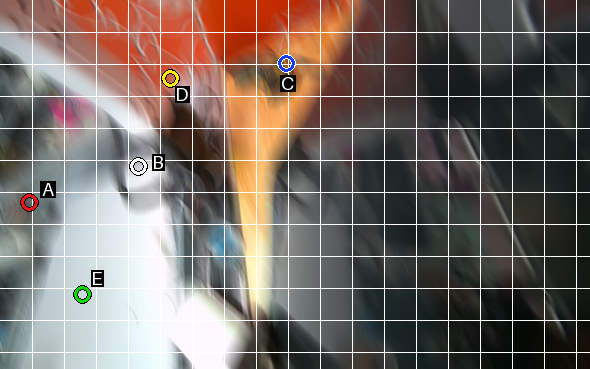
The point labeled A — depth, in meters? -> The depth is 0.749 m.
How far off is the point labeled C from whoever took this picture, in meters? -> Maybe 0.483 m.
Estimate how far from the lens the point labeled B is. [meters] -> About 0.561 m.
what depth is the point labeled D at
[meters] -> It's about 0.637 m away.
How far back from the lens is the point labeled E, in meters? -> About 0.463 m.
